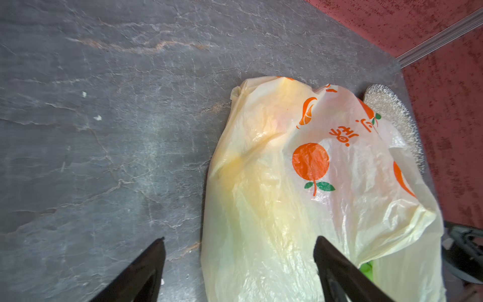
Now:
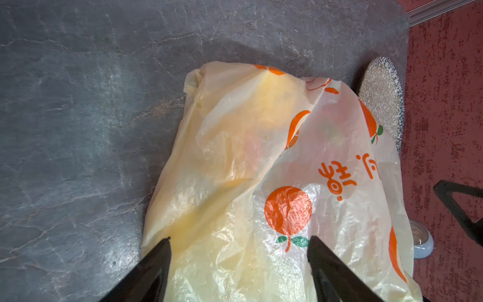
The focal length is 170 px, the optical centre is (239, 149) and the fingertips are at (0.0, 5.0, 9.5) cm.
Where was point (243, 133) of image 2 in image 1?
[272, 106]
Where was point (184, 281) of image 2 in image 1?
[239, 193]
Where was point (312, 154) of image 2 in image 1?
[323, 125]
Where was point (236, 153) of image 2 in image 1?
[269, 115]
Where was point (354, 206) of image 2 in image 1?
[360, 149]
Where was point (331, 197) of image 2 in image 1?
[341, 145]
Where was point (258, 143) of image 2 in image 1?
[283, 111]
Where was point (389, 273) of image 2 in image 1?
[399, 191]
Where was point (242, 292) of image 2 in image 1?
[281, 203]
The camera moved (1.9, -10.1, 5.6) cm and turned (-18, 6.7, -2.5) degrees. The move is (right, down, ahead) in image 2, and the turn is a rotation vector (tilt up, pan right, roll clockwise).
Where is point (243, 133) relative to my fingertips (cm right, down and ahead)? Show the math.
Same point in image 1: (272, 106)
Lens distortion: small
Without the rotation = (272, 106) rotated by (18, -6.7, 2.5) degrees = (258, 45)
Disparity in y = 45 − 133 = -88 px
Pixels from centre = 45 − 149 = -104 px
Depth = (focal length × move down − pixels from centre × move ahead) ÷ disparity = (170 × (-10.1) − (-104) × 5.6) ÷ (-88) = (-1717 − (-582.4)) ÷ (-88) = -1134.6 ÷ (-88) = 12.9 cm
Right of the camera = (x − centre x) × depth ÷ focal length = (243 − 239) × 12.9 ÷ 170 = 0.3 cm
Down from the camera = (y − centre y) × depth ÷ focal length = (133 − 149) × 12.9 ÷ 170 = -1.2 cm
Offset = (right, down, depth) − fingertips = (0.3, -1.2, 12.9) − (0.0, 5.0, 9.5) = (0.3, -6.2, 3.4) cm
Between the fingers? no
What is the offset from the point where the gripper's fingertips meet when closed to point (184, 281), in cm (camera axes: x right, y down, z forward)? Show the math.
Same point in image 1: (239, 193)
Lens distortion: small
Without the rotation = (239, 193) rotated by (18, -6.7, 2.5) degrees = (218, 138)
Disparity in y = 138 − 281 = -143 px
Pixels from centre = 138 − 149 = -11 px
Depth = (focal length × move down − pixels from centre × move ahead) ÷ disparity = (170 × (-10.1) − (-11) × 5.6) ÷ (-143) = (-1717 − (-61.6)) ÷ (-143) = -1655.4 ÷ (-143) = 11.6 cm
Right of the camera ≈ -3.8 cm
Down from the camera ≈ 8.5 cm
Offset = (right, down, depth) − fingertips = (-3.8, 8.5, 11.6) − (0.0, 5.0, 9.5) = (-3.8, 3.5, 2.1) cm
Between the fingers? no
